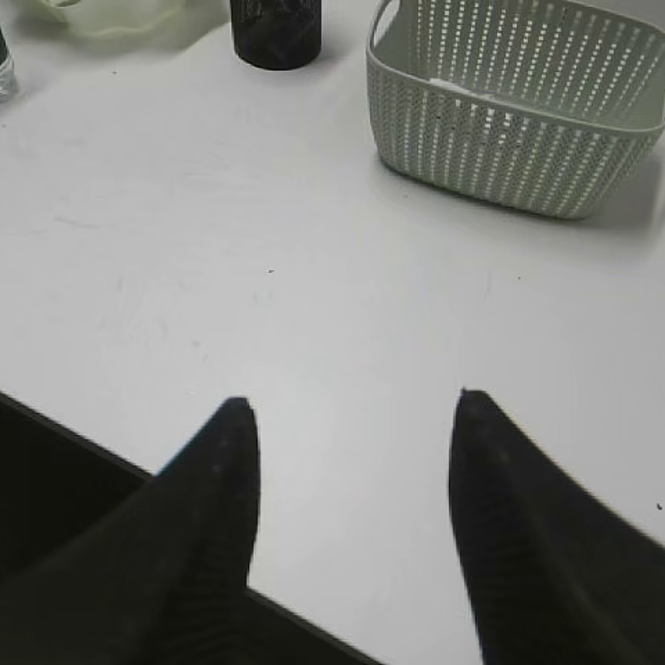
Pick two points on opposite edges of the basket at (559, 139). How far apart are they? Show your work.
True span ~ 18.9 cm
Edge pixels: (368, 60), (659, 133)
Span in pixels = sqrt((659 - 368)**2 + (133 - 60)**2) = 300 px
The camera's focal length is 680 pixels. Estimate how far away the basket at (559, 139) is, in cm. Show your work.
Depth = focal length * true span / span in pixels = 680 * 18.9 / 300 = 42.8 cm
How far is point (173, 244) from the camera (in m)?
0.455
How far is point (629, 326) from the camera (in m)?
0.434
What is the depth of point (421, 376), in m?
0.401
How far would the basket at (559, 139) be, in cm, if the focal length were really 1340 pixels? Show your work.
Depth = focal length * true span / span in pixels = 1340 * 18.9 / 300 = 84.4 cm
